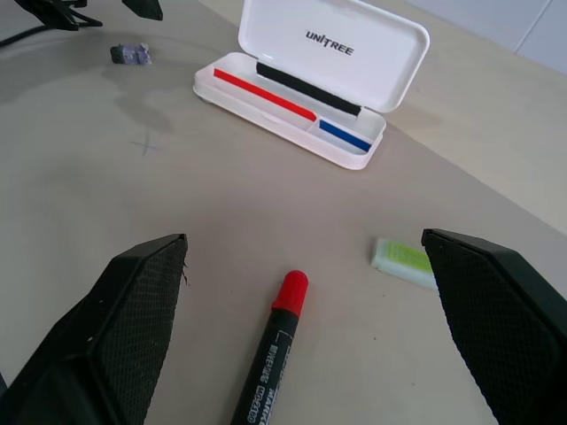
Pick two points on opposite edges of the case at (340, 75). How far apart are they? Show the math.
Physical span ≈ 19.4 cm
Edges: (240, 27), (398, 104)
Span in the image = √((398 − 240)² + (104 − 27)²) = 176 px
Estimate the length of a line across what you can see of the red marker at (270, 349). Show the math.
Physical span ≈ 1.8 cm
Edges: (258, 345), (287, 355)
Span in the image = √((287 − 258)² + (355 − 345)²) = 31 px
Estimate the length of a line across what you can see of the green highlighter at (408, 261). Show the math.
Physical span ≈ 2.6 cm
Edges: (402, 278), (413, 248)
Span in the image = √((413 − 402)² + (278 − 248)²) = 32 px
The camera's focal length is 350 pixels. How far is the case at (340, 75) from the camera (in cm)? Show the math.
Distance from the camera = focal length × physical span / span in the image = 350 × 19.4 / 176 = 38.6 cm
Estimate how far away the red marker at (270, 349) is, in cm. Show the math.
Distance from the camera = focal length × physical span / span in the image = 350 × 1.8 / 31 = 20.3 cm
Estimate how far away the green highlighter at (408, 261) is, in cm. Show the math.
Distance from the camera = focal length × physical span / span in the image = 350 × 2.6 / 32 = 28.4 cm
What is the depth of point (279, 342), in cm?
20.5
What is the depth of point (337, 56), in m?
0.37
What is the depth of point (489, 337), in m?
0.07
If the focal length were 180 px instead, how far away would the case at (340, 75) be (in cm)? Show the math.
Distance from the camera = focal length × physical span / span in the image = 180 × 19.4 / 176 = 19.8 cm
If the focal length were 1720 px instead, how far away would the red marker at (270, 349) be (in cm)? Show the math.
Distance from the camera = focal length × physical span / span in the image = 1720 × 1.8 / 31 = 99.9 cm
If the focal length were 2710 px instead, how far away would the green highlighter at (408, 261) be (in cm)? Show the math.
Distance from the camera = focal length × physical span / span in the image = 2710 × 2.6 / 32 = 220.2 cm
